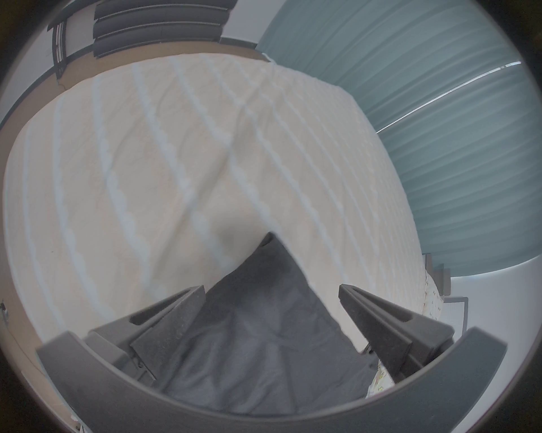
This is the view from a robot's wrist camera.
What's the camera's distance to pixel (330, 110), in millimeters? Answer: Around 414mm.
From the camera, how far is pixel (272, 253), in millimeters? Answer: About 179mm.
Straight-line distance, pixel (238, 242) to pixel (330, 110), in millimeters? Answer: Roughly 527mm.
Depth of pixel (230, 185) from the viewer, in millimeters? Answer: 177mm from the camera.
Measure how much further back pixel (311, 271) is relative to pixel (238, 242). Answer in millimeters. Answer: Roughly 43mm.
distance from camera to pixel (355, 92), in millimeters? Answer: Estimated at 882mm.
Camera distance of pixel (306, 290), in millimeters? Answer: That's 193mm.
